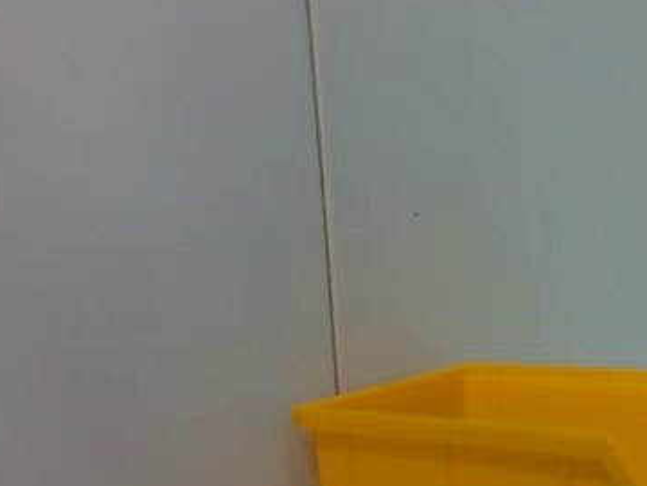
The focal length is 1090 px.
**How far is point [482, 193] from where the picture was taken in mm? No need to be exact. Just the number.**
699

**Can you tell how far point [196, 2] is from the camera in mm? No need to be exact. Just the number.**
526

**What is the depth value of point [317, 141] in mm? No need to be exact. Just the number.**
588

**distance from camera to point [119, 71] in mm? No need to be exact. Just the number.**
491

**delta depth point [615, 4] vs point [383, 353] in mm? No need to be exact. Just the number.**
221

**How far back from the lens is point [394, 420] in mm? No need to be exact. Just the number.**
501

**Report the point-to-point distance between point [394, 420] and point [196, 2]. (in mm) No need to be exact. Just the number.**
216

